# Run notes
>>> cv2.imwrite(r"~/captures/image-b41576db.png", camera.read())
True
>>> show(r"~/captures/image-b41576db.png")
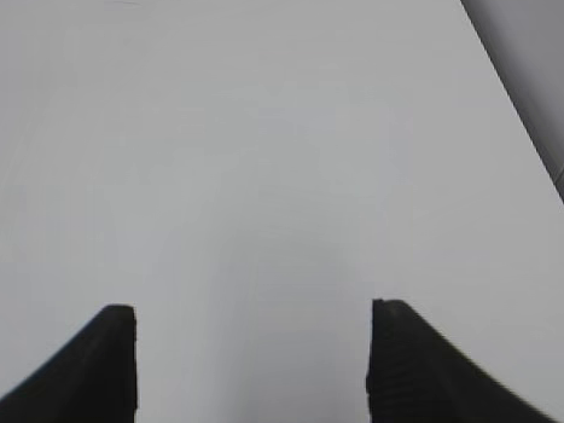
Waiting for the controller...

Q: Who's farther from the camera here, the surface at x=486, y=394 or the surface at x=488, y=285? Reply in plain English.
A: the surface at x=488, y=285
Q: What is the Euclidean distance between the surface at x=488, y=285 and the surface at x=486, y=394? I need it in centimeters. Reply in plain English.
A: Somewhere around 32.9 cm.
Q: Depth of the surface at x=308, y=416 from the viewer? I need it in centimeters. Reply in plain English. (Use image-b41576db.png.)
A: About 33.5 cm.
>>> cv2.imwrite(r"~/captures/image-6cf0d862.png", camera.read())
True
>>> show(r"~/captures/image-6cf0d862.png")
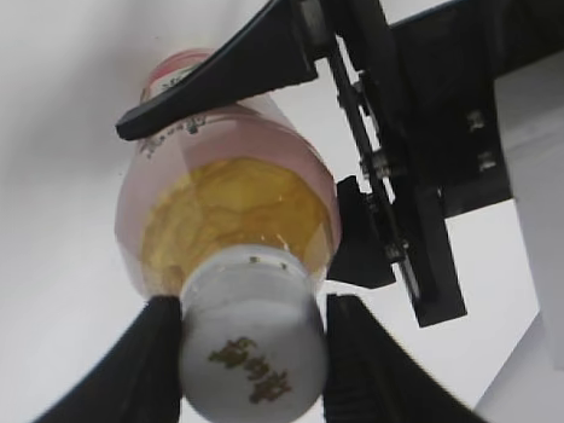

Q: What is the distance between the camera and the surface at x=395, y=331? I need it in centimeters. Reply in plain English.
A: The depth is 52.9 cm.
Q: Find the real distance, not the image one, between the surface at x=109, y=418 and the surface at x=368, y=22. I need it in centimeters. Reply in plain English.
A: That's roughly 13.7 cm.
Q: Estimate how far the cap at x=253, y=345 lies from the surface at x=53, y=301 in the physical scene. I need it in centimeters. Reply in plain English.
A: Just about 25.0 cm.
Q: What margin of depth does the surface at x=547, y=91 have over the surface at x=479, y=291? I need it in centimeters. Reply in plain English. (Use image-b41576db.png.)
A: 11.2 cm behind.
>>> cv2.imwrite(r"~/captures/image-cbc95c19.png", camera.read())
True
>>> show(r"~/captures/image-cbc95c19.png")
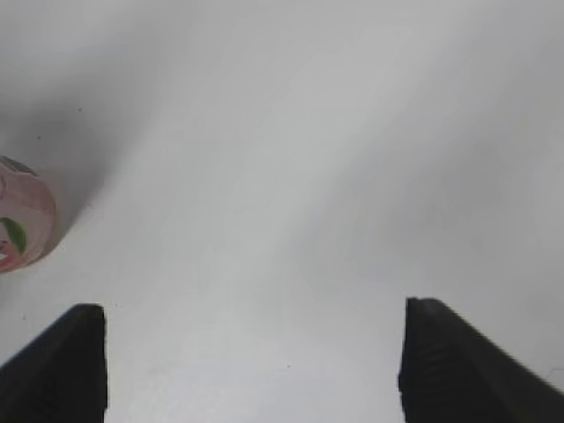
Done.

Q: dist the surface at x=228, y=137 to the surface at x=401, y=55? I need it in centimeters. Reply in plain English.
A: About 10.2 cm.
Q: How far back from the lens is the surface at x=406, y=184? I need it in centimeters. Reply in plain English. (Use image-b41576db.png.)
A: 44.8 cm from the camera.
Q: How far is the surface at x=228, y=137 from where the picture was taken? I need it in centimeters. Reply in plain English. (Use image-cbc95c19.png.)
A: Somewhere near 32.4 cm.
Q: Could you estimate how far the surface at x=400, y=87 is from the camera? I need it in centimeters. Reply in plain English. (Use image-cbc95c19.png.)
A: It's roughly 31.6 cm from the lens.
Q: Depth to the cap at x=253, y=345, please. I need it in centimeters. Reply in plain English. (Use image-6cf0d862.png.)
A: I'd estimate 10.6 cm.
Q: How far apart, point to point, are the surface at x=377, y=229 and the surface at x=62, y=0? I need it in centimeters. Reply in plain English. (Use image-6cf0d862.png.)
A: Close to 17.3 cm.
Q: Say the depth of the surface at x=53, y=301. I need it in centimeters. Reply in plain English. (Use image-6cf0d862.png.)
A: Around 32.3 cm.
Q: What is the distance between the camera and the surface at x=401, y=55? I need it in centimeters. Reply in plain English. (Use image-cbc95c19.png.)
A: It's about 31.9 cm away.
